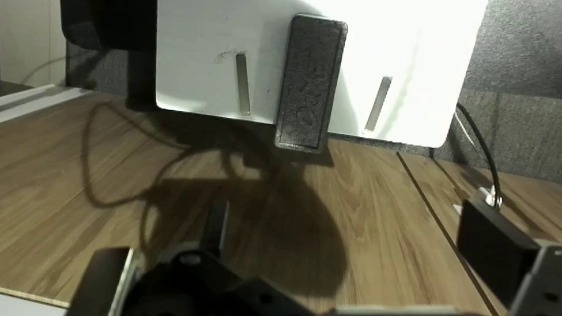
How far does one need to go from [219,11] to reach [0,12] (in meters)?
1.142

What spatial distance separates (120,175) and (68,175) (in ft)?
0.269

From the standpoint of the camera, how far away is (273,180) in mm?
834

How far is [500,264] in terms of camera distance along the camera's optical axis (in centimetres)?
13.3

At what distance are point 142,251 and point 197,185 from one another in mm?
224

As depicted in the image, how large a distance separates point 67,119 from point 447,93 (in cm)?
85.7

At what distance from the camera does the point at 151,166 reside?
793mm

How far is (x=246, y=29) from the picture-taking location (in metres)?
0.415

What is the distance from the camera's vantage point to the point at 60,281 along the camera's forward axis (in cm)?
45.5

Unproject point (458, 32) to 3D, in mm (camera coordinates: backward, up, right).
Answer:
(-380, 111, 156)

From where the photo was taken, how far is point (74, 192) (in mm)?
644

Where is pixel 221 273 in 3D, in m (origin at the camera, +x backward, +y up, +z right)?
(-0.105, -0.029, -0.015)

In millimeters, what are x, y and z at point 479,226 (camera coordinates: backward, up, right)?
(-146, -24, 68)

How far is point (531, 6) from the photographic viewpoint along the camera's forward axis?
417mm

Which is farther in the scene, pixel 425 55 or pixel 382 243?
pixel 382 243

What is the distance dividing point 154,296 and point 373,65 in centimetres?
33.5

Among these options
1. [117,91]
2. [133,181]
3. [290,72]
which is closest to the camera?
[290,72]

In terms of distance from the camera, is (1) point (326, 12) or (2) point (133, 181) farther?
(2) point (133, 181)

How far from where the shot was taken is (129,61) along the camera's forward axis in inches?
48.76

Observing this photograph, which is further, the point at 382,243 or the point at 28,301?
the point at 382,243

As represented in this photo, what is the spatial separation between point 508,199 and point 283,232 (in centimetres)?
60.1

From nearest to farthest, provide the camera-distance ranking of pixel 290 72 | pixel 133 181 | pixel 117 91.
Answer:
pixel 290 72, pixel 133 181, pixel 117 91

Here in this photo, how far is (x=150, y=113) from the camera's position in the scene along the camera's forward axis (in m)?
1.125
